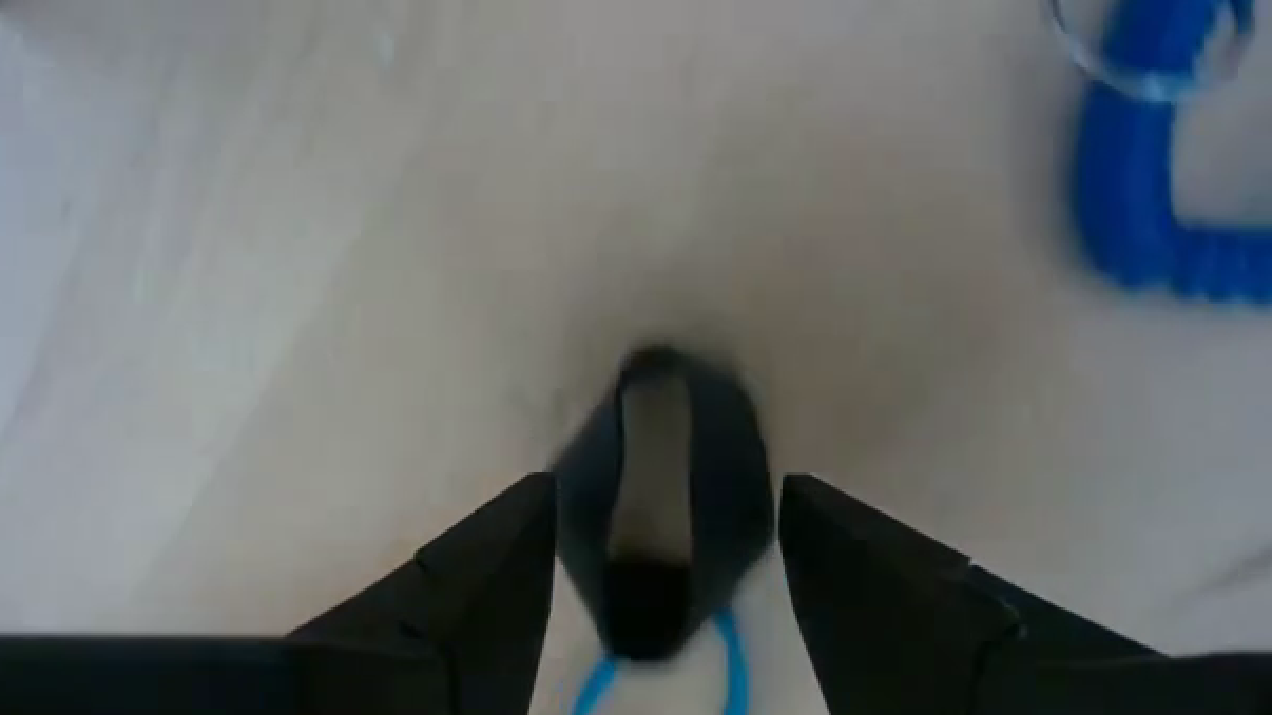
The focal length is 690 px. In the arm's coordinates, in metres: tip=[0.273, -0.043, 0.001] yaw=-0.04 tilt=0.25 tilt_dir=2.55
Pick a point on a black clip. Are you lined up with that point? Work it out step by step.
Black clip: pixel (657, 496)
Spot straight below the gripper: (665, 505)
Error right in the picture ≈ 0.000 m
Error up in the picture ≈ 0.004 m
Picture right, in the arm's axes = (cos(yaw), sin(yaw)) = (cos(-0.04), sin(-0.04)) = (0.999, -0.040)
Picture up, in the arm's axes = (-sin(yaw), cos(yaw)) = (0.040, 0.999)
Move = error right × picture right + error up × picture up = 0.000 × (0.999, -0.040) + 0.004 × (0.040, 0.999) = (0.000, 0.004) m
Target = tip + move = (0.273, -0.043) + (0.000, 0.004) = (0.273, -0.039) m
Distance to move = √(0.000² + 0.004²) = 0.004 m
Lined up (within 0.02 m)? 0.004 < 0.02, so yes
